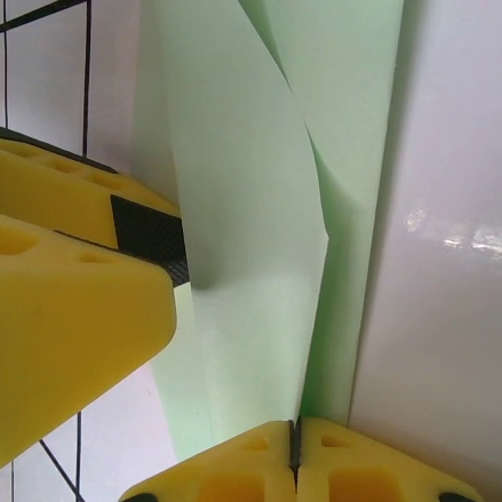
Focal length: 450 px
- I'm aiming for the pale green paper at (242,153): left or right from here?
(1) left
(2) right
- (1)
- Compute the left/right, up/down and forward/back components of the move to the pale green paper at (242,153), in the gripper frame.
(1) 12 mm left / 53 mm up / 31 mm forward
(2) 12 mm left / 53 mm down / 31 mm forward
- (1)
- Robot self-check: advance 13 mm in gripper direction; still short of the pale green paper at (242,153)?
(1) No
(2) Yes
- (2)
